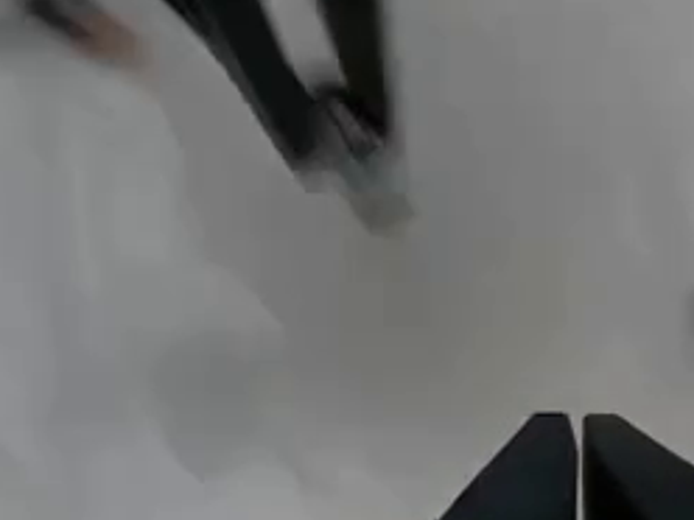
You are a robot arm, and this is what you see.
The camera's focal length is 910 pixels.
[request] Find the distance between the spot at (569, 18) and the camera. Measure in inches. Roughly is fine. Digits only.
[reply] 13
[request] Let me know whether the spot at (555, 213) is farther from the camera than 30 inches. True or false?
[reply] false
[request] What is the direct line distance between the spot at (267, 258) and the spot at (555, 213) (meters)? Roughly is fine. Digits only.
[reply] 0.09
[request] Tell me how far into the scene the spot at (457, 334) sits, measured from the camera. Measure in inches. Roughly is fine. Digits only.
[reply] 10
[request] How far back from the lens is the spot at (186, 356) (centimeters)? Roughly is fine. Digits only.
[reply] 27
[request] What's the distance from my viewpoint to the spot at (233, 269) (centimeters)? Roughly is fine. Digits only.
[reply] 29
